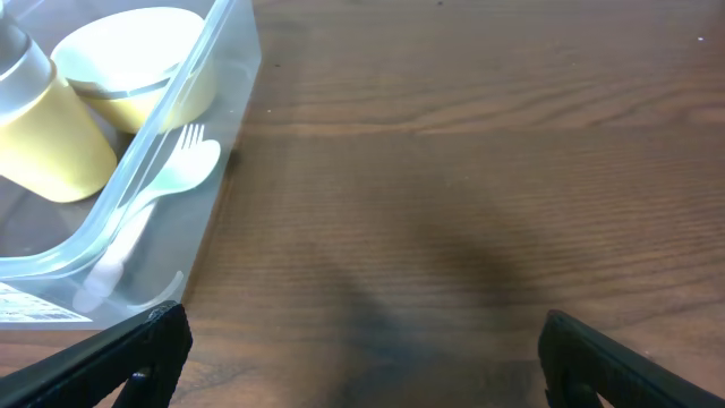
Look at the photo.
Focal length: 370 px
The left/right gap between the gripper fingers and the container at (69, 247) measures 10.9 cm left.
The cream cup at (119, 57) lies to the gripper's left.
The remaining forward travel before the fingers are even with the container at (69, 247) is 4.5 cm.
